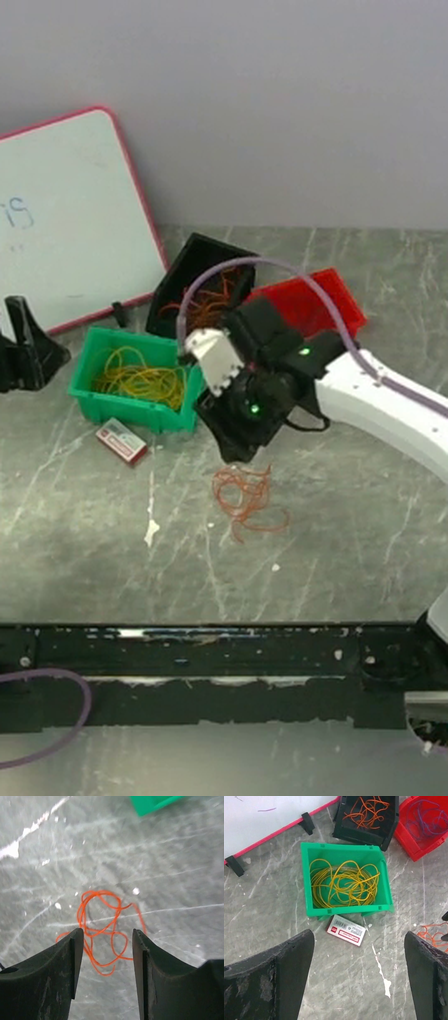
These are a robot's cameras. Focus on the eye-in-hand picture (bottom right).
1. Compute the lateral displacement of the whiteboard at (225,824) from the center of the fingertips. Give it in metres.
left: 0.211
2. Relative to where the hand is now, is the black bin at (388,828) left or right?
right
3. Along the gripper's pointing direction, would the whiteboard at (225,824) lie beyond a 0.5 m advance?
no
